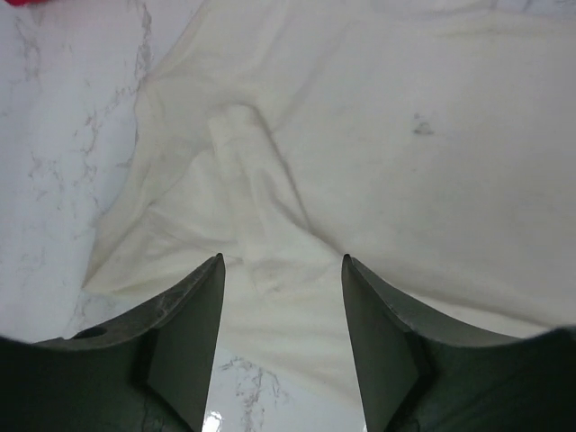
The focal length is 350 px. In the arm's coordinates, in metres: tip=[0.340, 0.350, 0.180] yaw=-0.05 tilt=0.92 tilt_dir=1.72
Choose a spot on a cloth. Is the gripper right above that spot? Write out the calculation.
Cloth: pixel (312, 132)
Going straight down, the gripper lands at: (330, 246)
Offset right in the image: about -0.015 m
Offset up in the image: about 0.100 m
Image right, in the arm's axes = (cos(yaw), sin(yaw)) = (cos(-0.05), sin(-0.05)) = (0.999, -0.050)
Image up, in the arm's axes = (-sin(yaw), cos(yaw)) = (0.050, 0.999)
Move = offset right * image right + offset up * image up = -0.015 * (0.999, -0.050) + 0.100 * (0.050, 0.999) = (-0.010, 0.101) m
Target = tip + move = (0.340, 0.350) + (-0.010, 0.101) = (0.330, 0.451) m
Length of the move = sqrt((-0.010)^2 + 0.101^2) = 0.101 m
Lined up (within 0.02 m)? 0.101 >= 0.02, so no
